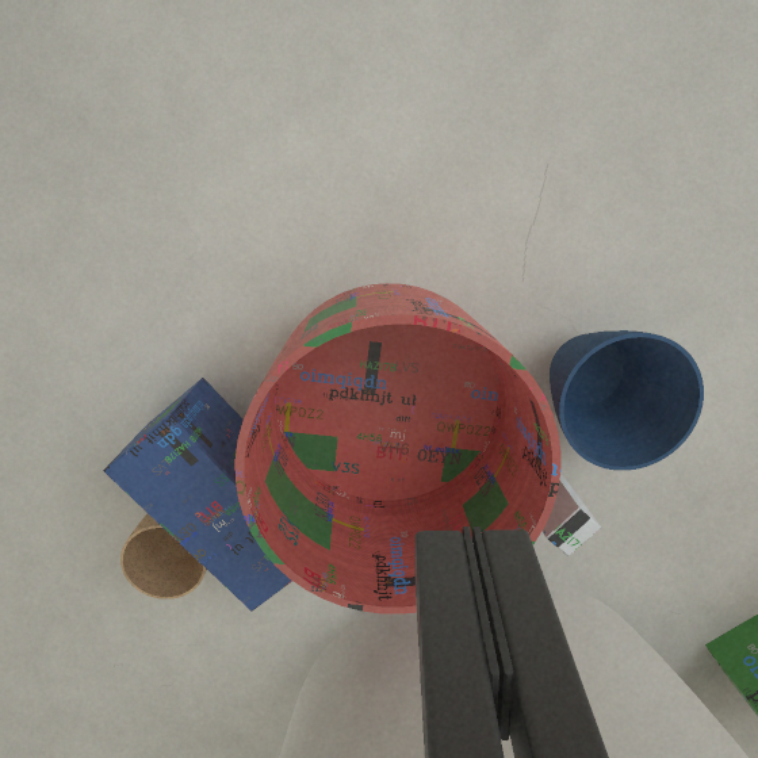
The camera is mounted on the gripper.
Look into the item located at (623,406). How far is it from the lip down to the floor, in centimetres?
4.8
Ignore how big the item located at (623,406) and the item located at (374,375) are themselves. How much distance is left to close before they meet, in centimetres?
1.1
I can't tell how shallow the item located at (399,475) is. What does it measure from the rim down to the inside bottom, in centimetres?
8.1
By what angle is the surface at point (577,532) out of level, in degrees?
0
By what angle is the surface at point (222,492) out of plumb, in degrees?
90
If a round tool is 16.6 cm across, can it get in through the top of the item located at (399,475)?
Nope
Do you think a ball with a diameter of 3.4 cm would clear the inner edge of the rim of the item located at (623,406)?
Yep
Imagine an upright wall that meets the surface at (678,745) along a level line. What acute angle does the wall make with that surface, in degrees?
3
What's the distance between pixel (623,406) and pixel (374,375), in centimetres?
11.7
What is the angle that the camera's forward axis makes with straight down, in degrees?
17
